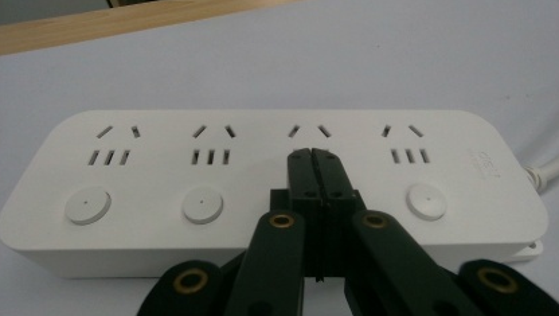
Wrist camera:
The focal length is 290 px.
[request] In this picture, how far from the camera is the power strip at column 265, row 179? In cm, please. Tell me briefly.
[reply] About 11.5 centimetres.
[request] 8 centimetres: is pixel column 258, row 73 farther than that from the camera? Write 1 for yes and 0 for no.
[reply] 1
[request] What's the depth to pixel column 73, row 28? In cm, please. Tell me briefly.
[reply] 27.7 centimetres, roughly.
